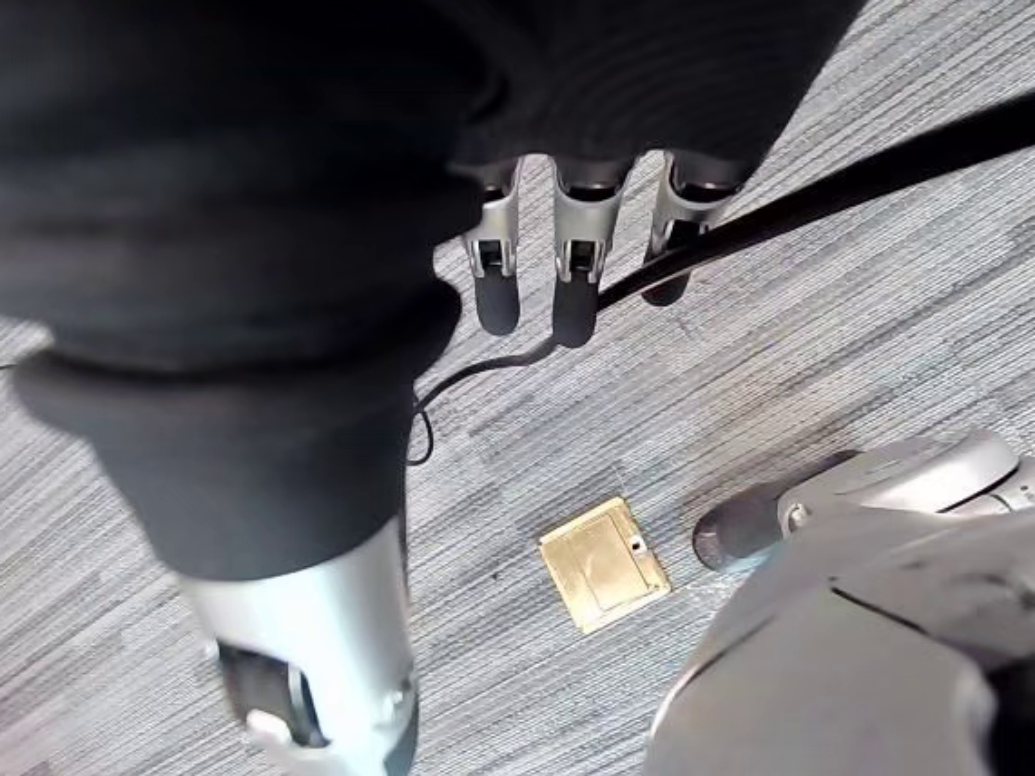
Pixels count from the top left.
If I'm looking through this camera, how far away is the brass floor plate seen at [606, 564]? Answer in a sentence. I'd estimate 0.58 m.
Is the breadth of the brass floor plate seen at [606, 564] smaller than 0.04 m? no
